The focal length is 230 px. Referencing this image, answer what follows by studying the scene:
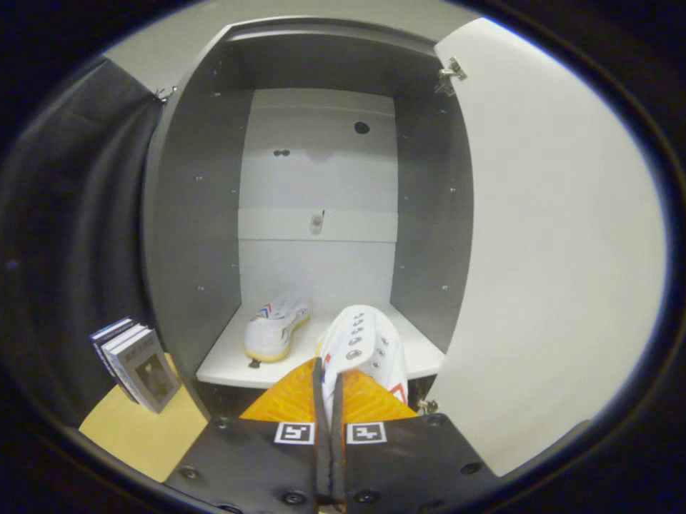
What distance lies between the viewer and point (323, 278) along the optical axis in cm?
51.5

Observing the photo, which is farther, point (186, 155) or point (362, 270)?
point (362, 270)

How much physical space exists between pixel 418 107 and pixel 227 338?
0.60 metres

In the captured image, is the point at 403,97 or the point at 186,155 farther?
the point at 403,97

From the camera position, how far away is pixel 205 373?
0.22 m

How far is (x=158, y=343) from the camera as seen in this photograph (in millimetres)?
416

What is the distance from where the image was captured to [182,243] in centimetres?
21.9

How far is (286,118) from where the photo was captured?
444 millimetres

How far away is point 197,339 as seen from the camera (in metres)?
0.24

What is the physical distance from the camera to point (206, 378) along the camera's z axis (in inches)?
8.46

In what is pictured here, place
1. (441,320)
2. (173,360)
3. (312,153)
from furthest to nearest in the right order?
(312,153), (441,320), (173,360)

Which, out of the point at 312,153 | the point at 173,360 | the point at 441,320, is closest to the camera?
the point at 173,360

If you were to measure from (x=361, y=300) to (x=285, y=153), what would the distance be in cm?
41.9

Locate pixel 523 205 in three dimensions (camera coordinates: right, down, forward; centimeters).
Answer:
(17.3, -5.9, 17.0)

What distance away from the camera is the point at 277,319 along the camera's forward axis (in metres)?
0.29

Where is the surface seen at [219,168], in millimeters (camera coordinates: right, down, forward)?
(-195, -166, 314)

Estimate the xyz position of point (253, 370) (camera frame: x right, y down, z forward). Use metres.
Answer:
(-0.112, 0.163, 0.247)

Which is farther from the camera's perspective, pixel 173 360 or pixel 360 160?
pixel 360 160

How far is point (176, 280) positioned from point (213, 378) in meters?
0.14

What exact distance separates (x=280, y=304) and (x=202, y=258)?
17.4 cm

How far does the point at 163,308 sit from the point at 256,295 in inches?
12.88

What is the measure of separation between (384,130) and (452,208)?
337 millimetres

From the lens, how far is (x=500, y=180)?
0.643 ft
